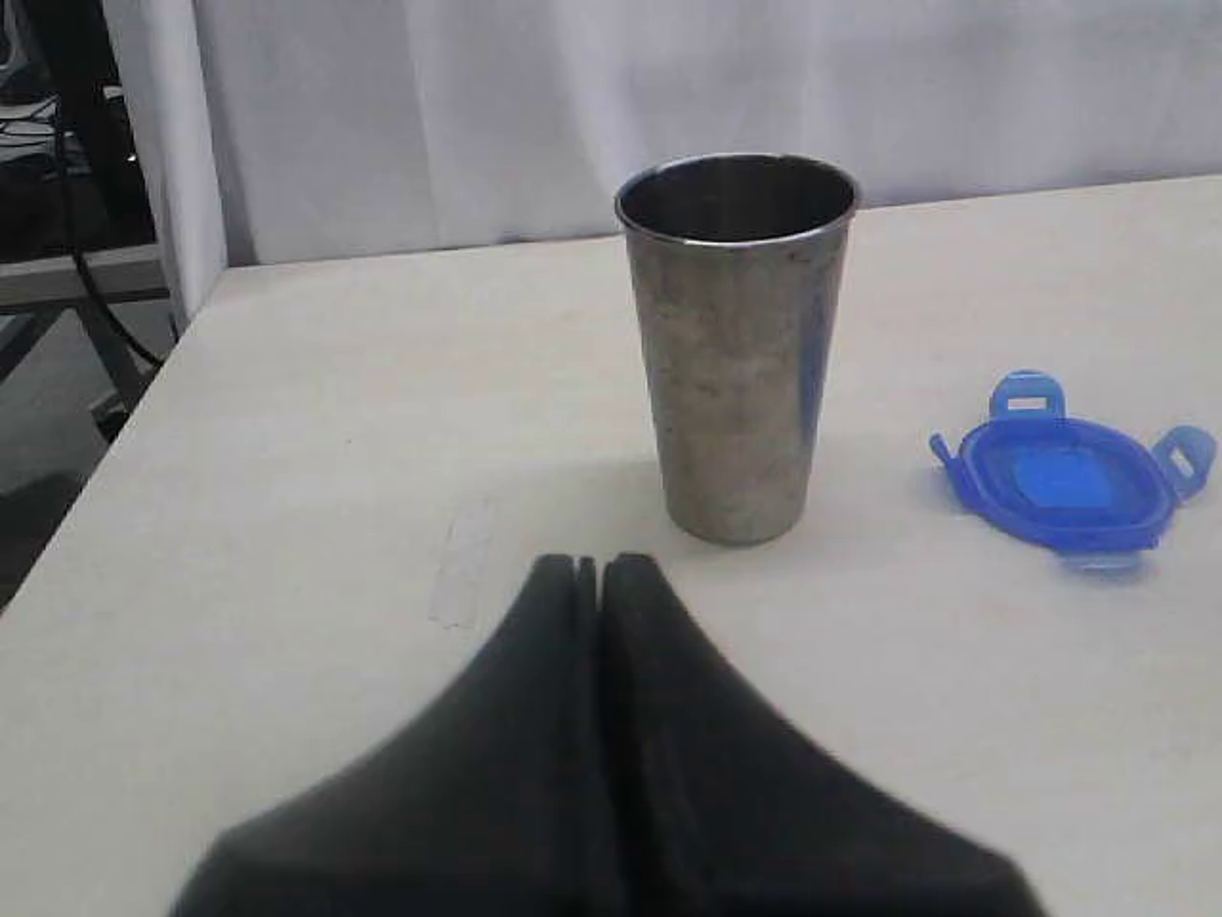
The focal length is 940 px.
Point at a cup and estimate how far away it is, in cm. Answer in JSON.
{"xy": [736, 300], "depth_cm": 32.2}
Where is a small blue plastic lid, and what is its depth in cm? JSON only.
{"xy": [1062, 482], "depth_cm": 41.4}
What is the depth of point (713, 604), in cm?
37.6
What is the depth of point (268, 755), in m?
0.333
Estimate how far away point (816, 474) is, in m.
0.438
